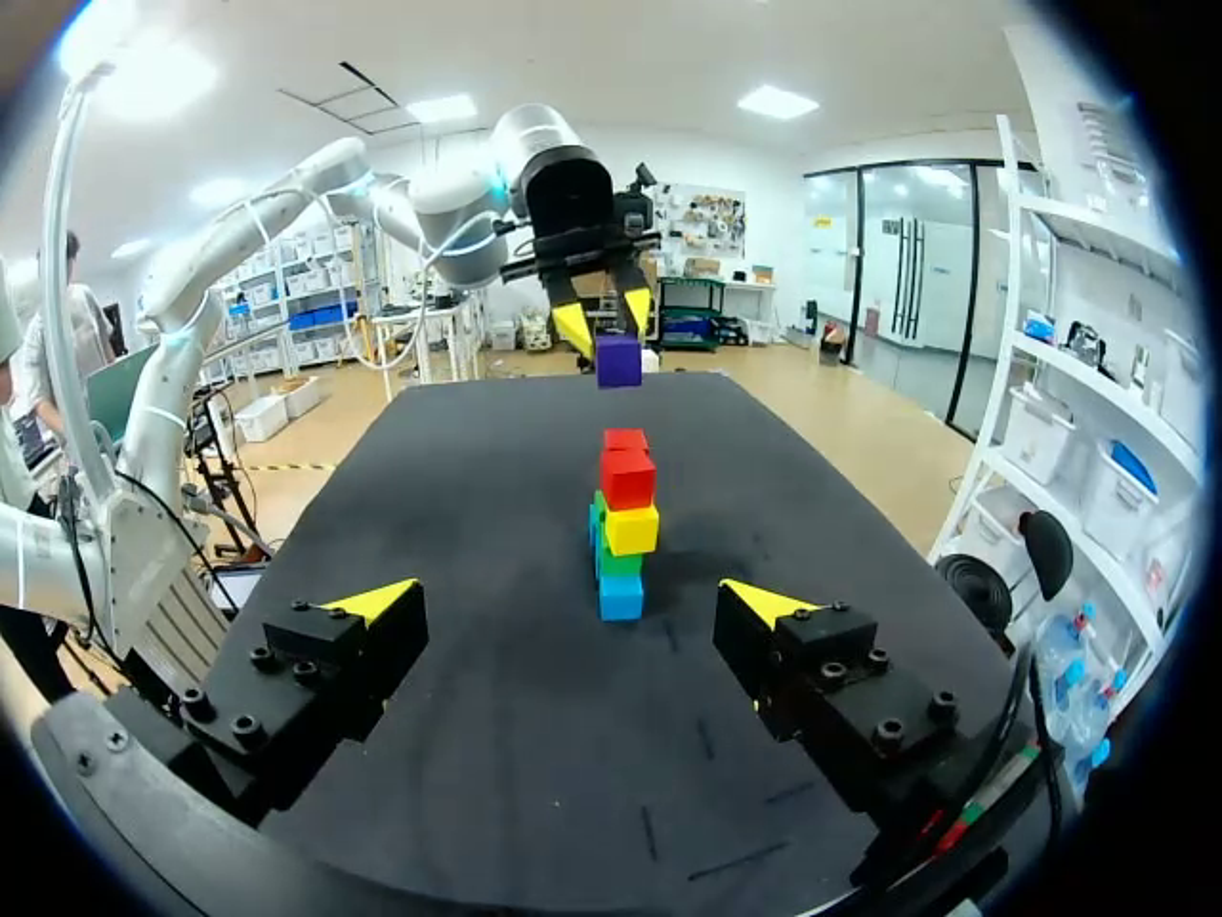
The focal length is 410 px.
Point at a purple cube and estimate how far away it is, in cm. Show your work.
Position in the image: (617, 360)
Endpoints: (617, 335), (620, 387)
Size in the image = sqrt((620 - 617)^2 + (387 - 335)^2) = 52 px
Physical size: about 3.4 cm
Distance = focal length * physical size / size in the image = 410 * 3.4 / 52 = 26.8 cm
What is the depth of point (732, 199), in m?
3.869
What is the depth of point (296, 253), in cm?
329.6
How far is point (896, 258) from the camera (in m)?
2.817
